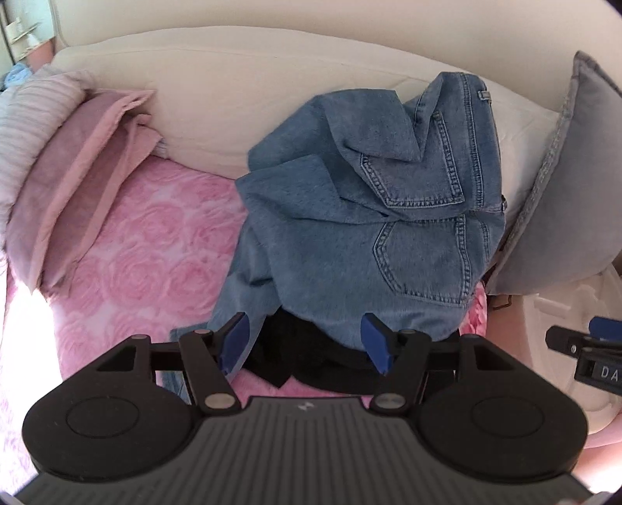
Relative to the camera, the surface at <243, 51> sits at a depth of 400 millimetres.
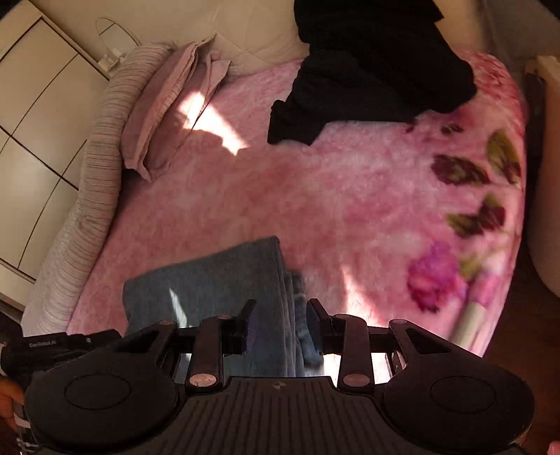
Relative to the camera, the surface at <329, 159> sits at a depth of 320 millimetres.
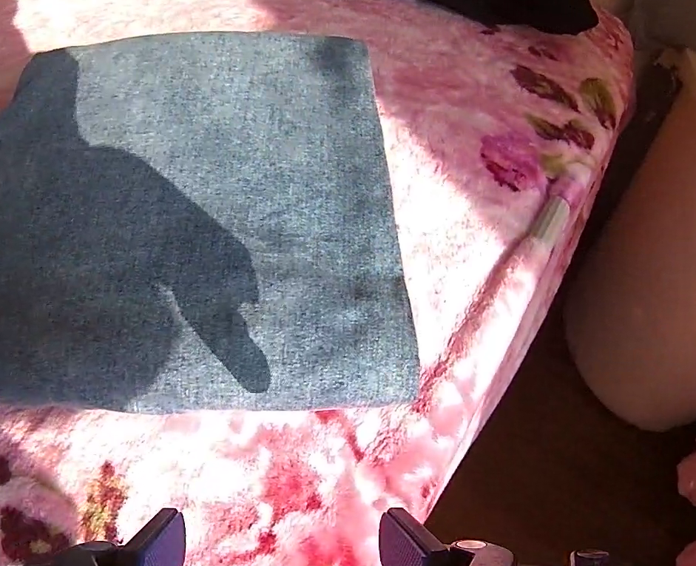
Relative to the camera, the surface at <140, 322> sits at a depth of 229 millimetres.
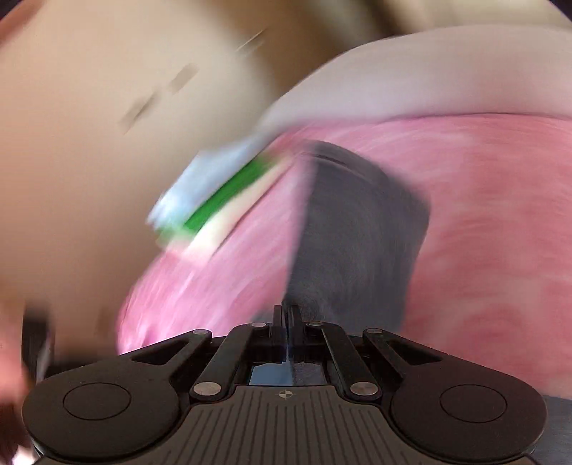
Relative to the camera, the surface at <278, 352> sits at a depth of 91 millimetres.
